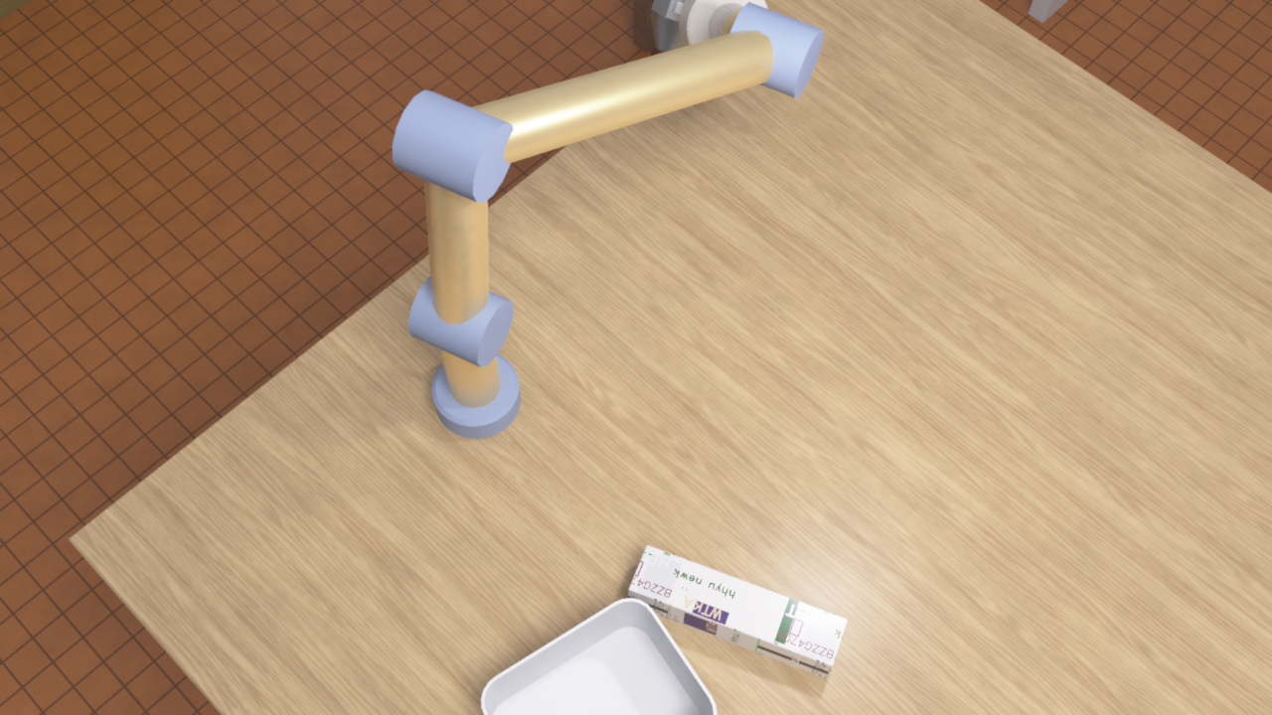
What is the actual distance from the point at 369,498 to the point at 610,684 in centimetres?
29.2

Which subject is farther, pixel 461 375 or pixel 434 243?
pixel 461 375

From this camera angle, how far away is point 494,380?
1.27m

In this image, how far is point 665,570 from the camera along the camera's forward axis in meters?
1.21

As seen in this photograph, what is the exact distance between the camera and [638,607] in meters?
1.17

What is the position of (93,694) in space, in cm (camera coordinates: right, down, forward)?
(-82.4, 51.3, 205.3)

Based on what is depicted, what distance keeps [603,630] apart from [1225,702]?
554 mm

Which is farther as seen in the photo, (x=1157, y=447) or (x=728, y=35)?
(x=1157, y=447)

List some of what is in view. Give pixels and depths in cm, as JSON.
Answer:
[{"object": "box", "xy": [738, 611], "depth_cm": 119.0}]

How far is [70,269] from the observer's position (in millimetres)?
2422

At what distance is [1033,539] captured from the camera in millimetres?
1268

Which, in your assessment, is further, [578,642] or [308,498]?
[308,498]

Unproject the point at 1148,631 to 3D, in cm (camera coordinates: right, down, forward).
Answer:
(46.5, 24.9, 122.6)

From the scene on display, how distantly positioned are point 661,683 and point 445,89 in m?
1.70

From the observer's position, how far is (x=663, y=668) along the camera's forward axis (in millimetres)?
1201

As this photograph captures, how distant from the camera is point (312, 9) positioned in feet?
8.95

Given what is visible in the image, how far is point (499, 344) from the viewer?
120.4 centimetres

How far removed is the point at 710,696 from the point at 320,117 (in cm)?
178.2
